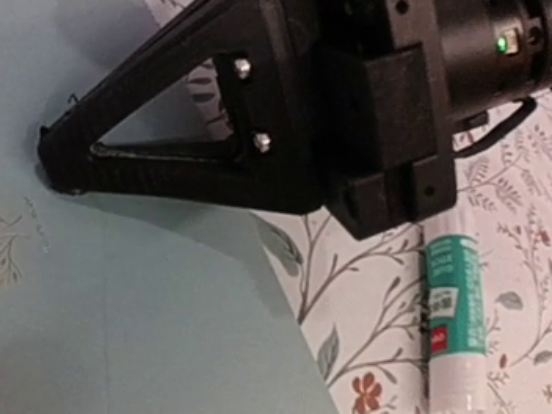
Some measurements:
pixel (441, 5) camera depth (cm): 14
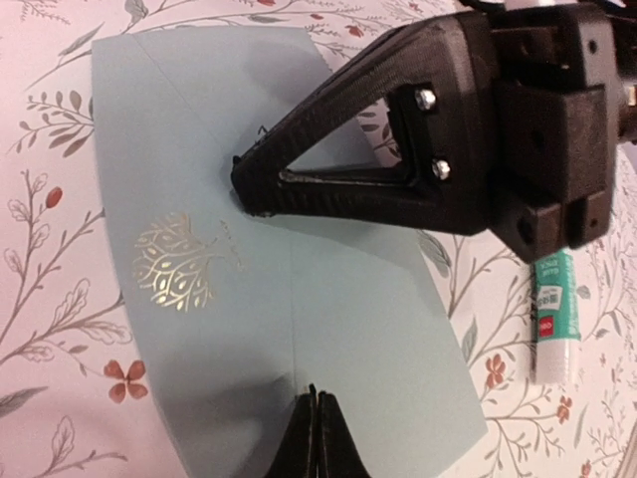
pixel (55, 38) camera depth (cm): 11
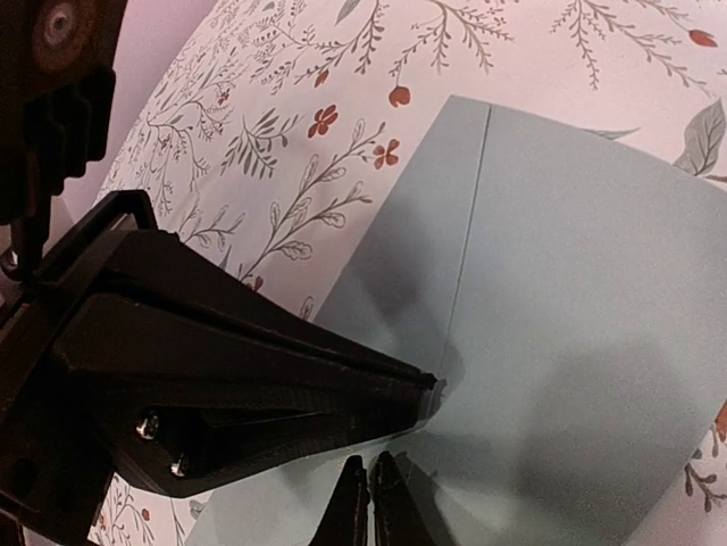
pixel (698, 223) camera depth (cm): 7
